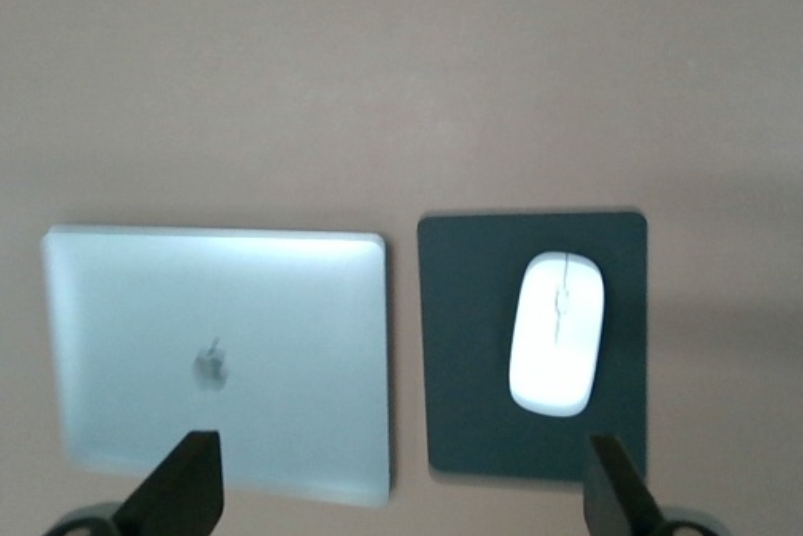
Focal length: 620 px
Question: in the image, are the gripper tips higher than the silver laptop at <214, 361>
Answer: no

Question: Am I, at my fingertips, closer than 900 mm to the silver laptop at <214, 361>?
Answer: yes

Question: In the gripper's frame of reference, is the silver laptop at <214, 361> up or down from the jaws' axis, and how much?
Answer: 73 mm down

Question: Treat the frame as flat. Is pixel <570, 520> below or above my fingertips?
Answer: below

